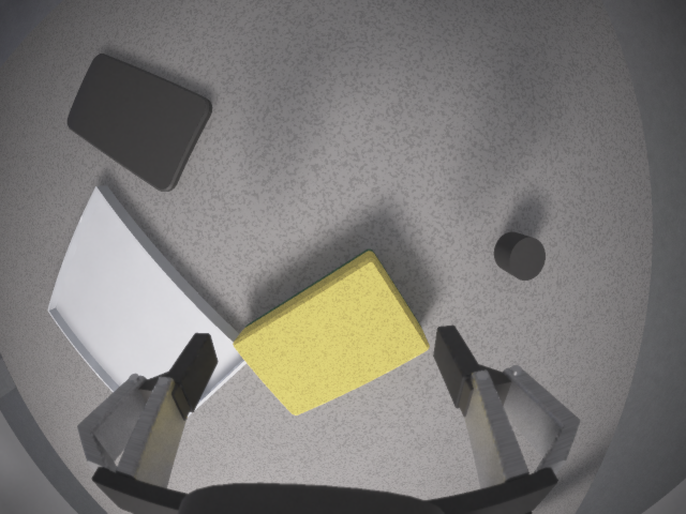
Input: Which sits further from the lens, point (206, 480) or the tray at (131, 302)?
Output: Point (206, 480).
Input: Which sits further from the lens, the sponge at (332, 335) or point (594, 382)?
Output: Point (594, 382).
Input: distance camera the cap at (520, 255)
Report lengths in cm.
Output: 16.6 centimetres.
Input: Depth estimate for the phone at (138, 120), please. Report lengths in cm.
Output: 17.3 centimetres.
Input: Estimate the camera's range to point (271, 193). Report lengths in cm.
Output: 19.0 centimetres.
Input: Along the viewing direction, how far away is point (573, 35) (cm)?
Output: 14.9 centimetres.
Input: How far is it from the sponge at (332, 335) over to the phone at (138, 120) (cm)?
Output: 20.4 centimetres.
